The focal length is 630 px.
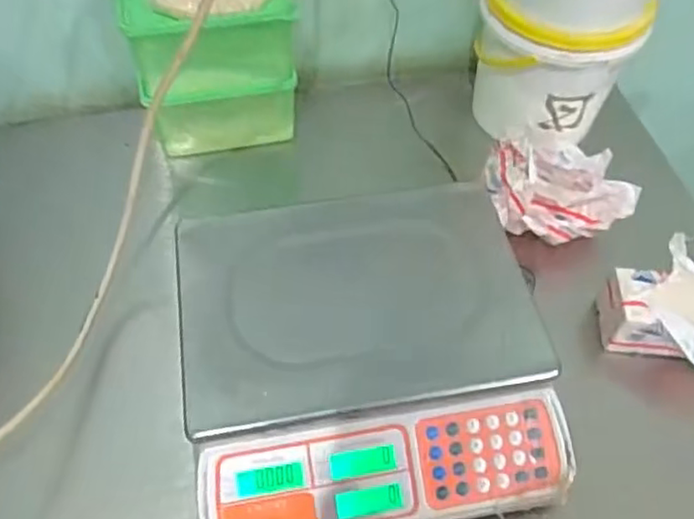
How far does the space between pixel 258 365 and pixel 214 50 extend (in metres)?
0.384

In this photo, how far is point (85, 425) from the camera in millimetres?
662

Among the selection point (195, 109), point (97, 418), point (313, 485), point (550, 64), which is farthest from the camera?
point (195, 109)

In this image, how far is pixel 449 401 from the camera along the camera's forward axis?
55.1 cm

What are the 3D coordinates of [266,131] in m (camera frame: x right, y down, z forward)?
(-0.111, -0.176, 0.870)

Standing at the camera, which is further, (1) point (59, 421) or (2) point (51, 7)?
(2) point (51, 7)

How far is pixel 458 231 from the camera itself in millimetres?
616

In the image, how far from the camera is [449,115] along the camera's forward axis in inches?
35.72

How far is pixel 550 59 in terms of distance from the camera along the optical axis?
72.5 centimetres

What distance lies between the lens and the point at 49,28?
2.647ft

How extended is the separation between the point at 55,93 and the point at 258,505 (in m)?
0.653

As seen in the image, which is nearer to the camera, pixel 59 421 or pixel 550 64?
pixel 59 421

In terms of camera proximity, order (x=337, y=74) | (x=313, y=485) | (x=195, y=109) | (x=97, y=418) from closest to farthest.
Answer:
(x=313, y=485), (x=97, y=418), (x=195, y=109), (x=337, y=74)

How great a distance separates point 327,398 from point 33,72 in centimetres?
63.0

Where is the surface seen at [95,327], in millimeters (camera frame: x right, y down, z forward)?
(-269, 73, 678)

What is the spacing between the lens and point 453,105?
0.904 m

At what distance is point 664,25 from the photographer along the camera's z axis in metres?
1.071

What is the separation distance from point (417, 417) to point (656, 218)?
47.7 cm

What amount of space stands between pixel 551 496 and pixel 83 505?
434mm

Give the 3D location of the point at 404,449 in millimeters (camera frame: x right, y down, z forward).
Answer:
(49, 164, 544)

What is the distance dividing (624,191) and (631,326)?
6.93 inches

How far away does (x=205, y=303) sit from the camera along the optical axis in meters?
0.569
